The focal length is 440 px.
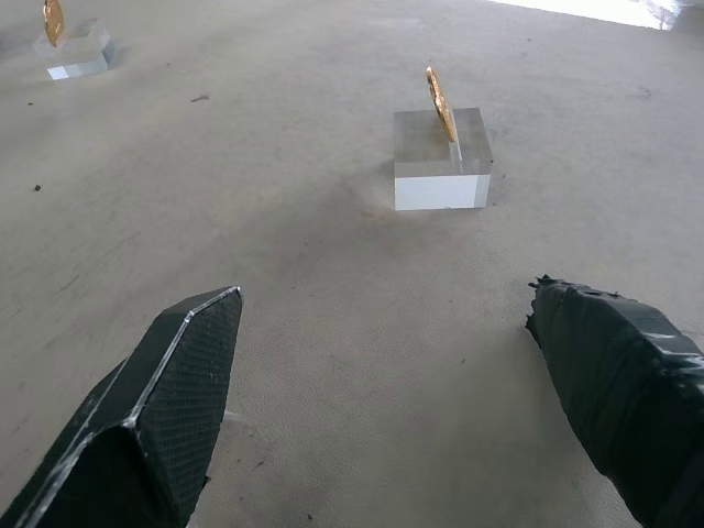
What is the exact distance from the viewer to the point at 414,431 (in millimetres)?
92

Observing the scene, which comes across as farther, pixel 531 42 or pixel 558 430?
pixel 531 42

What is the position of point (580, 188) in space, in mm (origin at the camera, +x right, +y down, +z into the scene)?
(78, -24, 141)

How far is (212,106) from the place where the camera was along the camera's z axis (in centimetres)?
20.1

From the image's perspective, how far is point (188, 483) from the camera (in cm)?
6.9

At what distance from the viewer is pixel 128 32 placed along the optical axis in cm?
28.1

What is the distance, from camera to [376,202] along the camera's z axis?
0.473 feet

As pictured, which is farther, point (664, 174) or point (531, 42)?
point (531, 42)

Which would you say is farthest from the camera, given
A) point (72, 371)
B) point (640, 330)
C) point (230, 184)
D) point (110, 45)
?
point (110, 45)

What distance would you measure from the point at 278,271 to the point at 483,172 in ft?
0.229

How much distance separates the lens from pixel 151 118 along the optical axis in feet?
0.656

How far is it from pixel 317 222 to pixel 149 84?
0.486ft

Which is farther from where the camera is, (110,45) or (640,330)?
(110,45)

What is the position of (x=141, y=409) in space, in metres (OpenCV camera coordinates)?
(-0.028, 0.021, 0.060)

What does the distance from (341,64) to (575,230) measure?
145 mm

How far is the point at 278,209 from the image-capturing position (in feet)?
0.480

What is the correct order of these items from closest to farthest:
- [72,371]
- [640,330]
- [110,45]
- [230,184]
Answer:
[640,330] < [72,371] < [230,184] < [110,45]

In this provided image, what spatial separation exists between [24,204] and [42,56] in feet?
0.437

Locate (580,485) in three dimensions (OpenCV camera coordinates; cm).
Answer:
(4.6, 4.3, 8.2)

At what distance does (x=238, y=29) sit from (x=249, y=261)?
7.79 inches

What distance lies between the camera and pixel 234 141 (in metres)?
0.179

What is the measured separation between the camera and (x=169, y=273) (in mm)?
132
